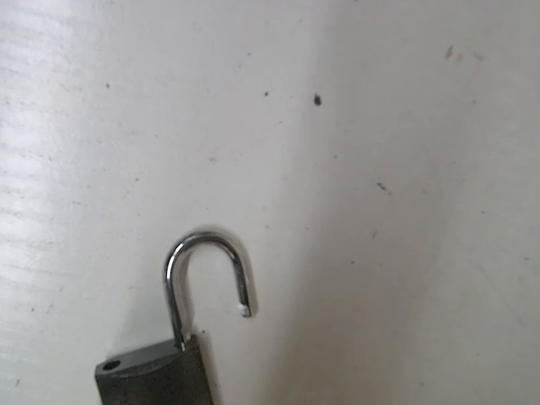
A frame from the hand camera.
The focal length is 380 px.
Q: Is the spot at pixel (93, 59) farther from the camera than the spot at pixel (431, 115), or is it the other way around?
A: the spot at pixel (431, 115)
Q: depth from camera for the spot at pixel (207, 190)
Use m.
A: approx. 0.112 m
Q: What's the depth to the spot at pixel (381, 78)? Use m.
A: approx. 0.122 m
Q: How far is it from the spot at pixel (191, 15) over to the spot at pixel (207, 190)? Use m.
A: approx. 0.045 m
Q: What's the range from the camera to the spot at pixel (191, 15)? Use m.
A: approx. 0.107 m
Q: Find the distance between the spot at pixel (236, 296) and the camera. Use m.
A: approx. 0.118 m
